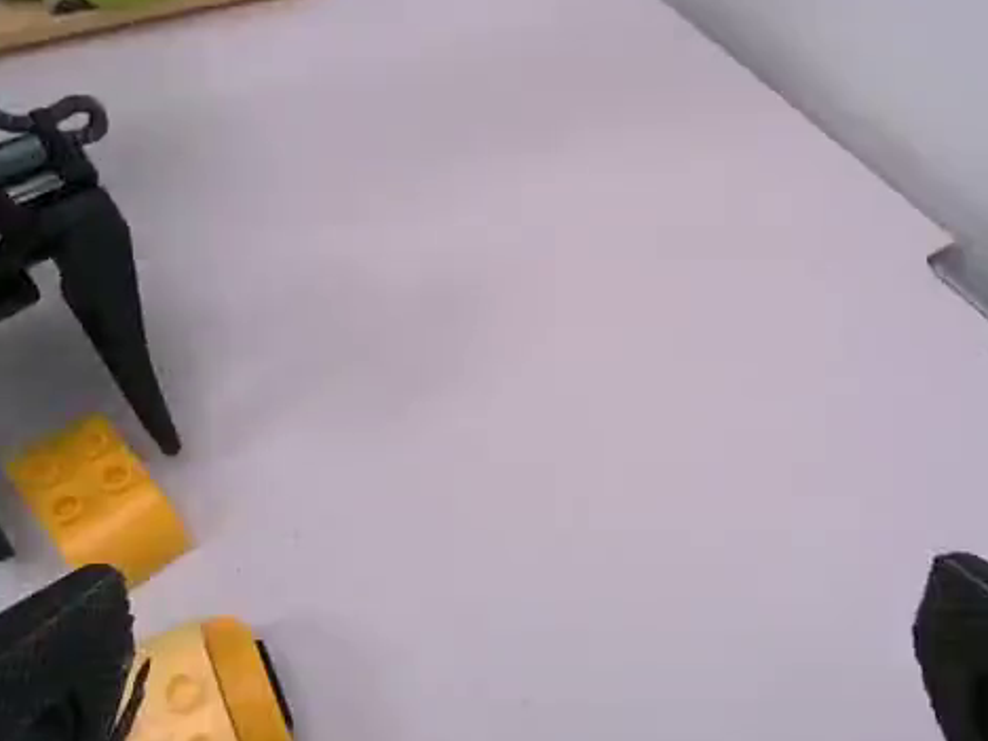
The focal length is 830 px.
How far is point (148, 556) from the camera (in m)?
0.256
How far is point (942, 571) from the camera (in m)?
0.091
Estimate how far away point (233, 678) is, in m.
0.212
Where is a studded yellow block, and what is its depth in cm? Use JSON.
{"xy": [83, 482], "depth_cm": 25.5}
